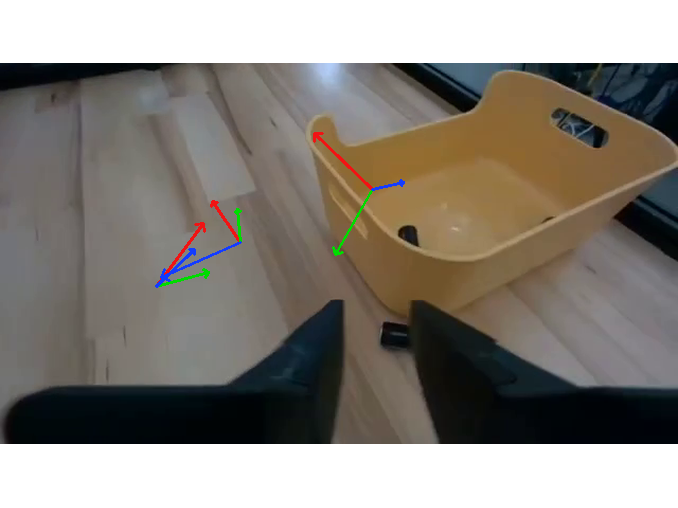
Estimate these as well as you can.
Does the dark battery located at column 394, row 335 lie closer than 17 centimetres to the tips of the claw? yes
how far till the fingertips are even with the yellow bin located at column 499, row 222 17 centimetres
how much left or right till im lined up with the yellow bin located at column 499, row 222 11 centimetres to the right
